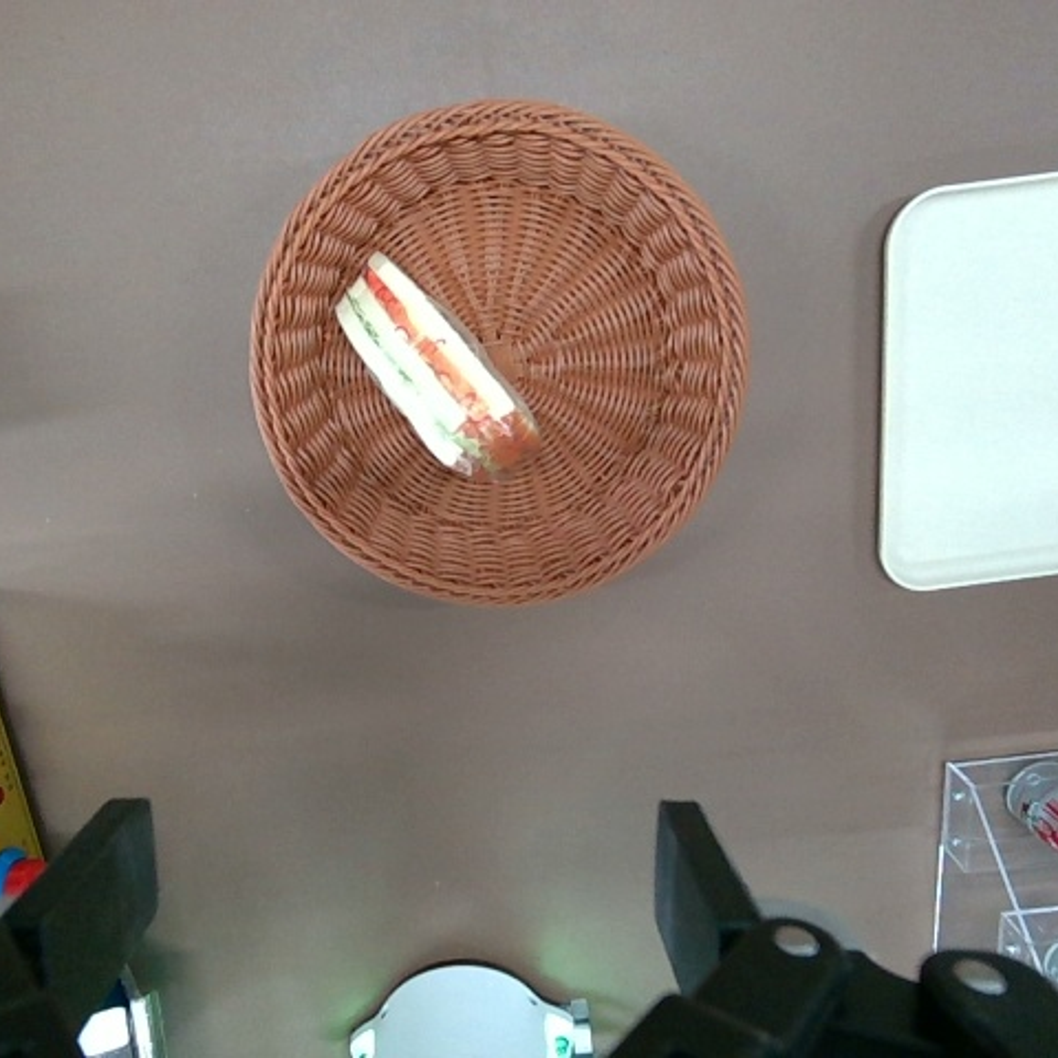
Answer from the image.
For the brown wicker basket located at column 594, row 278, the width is 28.8 cm.
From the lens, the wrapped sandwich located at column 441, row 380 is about 45.1 cm away.
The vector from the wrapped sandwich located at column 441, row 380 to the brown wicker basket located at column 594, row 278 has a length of 14.0 cm.
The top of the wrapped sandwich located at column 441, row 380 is 13.3 cm above the table.
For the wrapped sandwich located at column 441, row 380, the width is 5.4 cm.
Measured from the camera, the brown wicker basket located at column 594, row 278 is 52.5 cm away.
